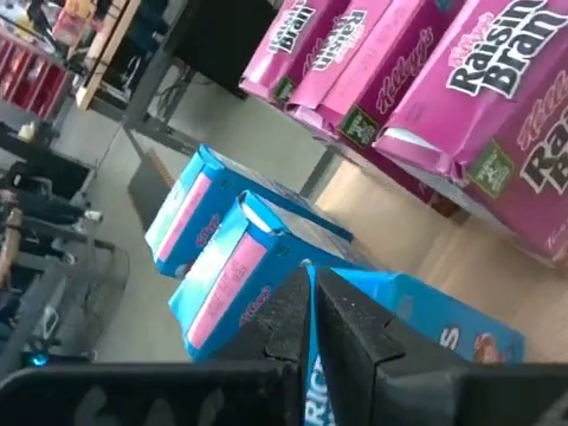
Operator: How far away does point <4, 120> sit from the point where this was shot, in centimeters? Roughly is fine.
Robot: 420
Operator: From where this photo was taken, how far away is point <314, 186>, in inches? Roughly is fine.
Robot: 72
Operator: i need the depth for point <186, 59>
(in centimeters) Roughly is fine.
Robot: 229
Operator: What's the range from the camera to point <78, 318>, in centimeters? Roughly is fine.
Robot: 336
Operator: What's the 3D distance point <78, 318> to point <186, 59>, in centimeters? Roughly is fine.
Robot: 248
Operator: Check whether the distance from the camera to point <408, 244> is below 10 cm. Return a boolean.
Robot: false
